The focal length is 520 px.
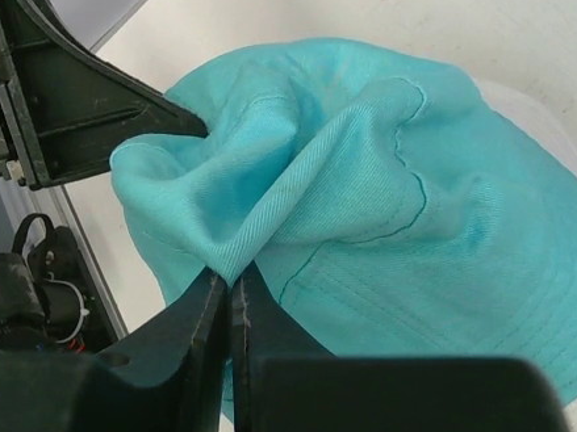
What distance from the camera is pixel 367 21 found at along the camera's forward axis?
0.482m

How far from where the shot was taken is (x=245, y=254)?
12.9 cm

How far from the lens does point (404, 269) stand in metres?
0.182

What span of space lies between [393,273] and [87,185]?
19.70 inches

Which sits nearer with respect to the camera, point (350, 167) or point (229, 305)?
point (229, 305)

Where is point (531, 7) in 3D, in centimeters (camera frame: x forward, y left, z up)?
(42.6, -19.7, 17.0)

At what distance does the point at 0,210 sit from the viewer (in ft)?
2.126

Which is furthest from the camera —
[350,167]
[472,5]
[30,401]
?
[472,5]

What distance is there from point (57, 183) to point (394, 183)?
156 mm

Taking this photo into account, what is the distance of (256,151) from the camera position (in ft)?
0.502

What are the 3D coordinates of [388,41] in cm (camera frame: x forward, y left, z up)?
(47.1, -9.0, 15.9)

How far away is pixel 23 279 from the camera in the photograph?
18.30 inches

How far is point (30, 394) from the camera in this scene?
3.0 cm

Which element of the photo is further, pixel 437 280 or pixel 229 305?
pixel 437 280

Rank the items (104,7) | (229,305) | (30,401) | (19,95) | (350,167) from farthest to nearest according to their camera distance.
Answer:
1. (104,7)
2. (19,95)
3. (350,167)
4. (229,305)
5. (30,401)

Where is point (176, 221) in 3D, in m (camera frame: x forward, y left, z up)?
(0.137, 0.030, -0.001)

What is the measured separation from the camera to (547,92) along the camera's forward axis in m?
0.411

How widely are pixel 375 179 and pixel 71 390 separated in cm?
13.2

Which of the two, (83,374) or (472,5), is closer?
(83,374)

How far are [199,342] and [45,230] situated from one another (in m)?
0.580

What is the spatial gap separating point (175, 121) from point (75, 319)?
1.233ft

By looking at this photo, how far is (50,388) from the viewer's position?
0.031m

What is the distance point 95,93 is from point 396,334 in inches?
6.56
